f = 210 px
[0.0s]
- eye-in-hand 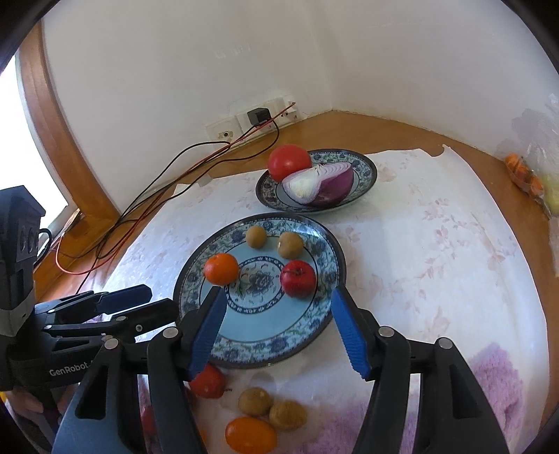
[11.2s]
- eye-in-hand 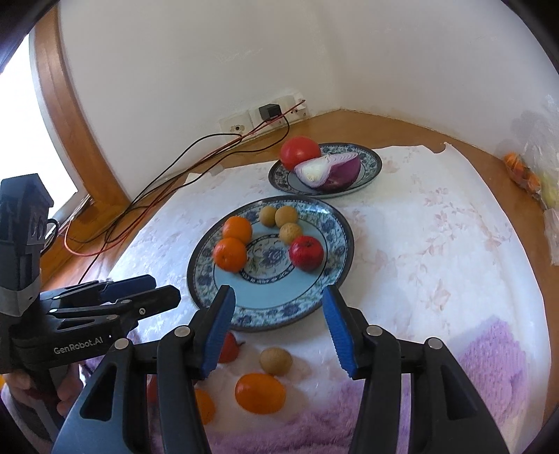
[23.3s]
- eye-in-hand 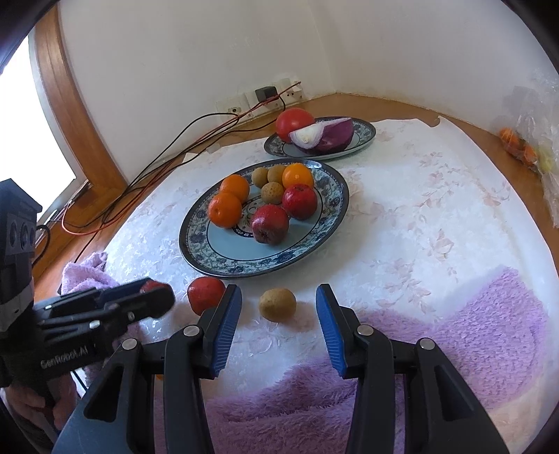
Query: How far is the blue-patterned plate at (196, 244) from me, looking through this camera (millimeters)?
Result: 202
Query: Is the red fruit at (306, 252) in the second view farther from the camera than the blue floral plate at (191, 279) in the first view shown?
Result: No
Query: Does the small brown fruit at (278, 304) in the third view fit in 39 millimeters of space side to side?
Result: Yes
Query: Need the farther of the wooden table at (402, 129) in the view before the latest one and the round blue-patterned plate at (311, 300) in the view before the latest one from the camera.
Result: wooden table
